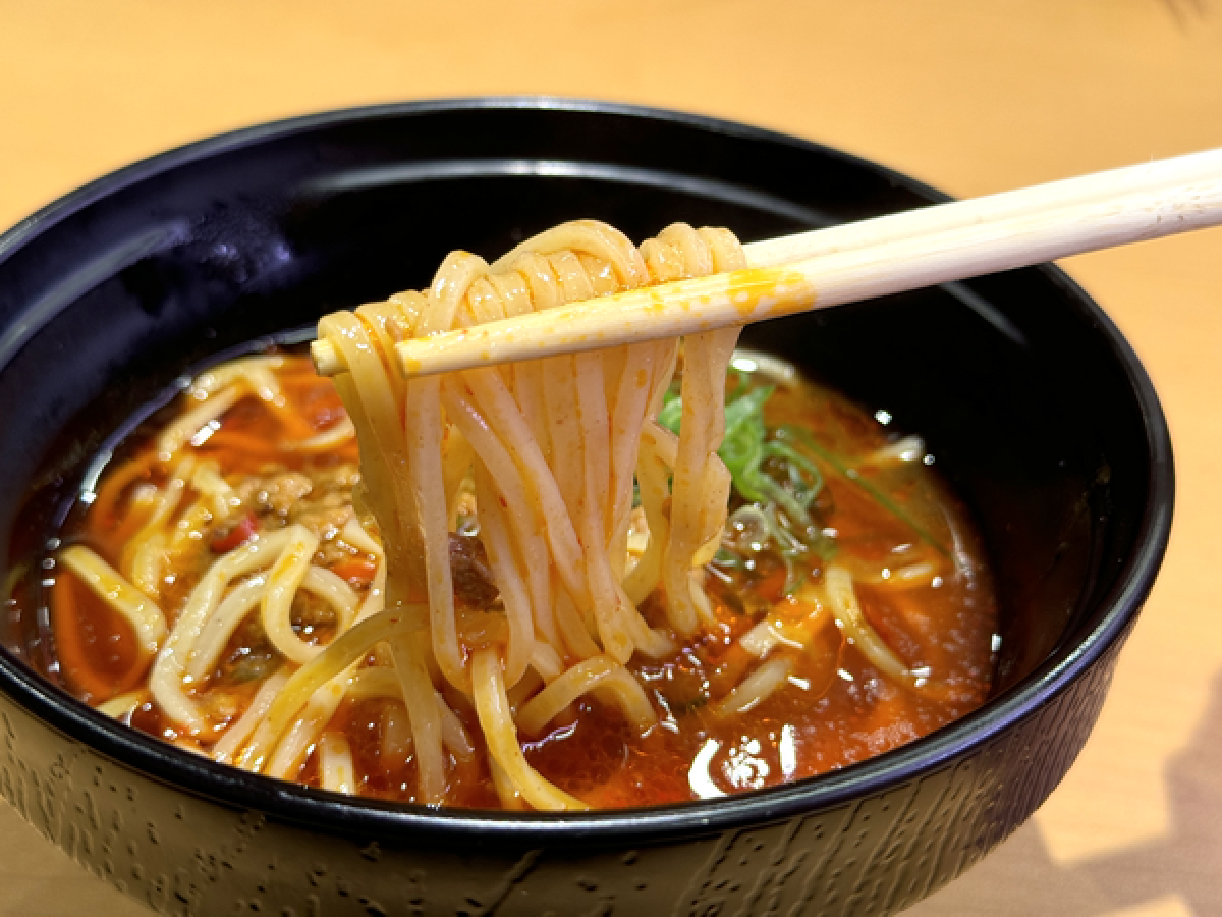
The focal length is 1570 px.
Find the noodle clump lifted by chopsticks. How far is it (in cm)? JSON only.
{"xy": [534, 496], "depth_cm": 17.9}
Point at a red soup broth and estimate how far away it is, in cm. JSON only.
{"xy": [687, 687], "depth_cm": 19.9}
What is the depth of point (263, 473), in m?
0.230
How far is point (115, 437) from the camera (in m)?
0.230
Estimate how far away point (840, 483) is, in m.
0.236
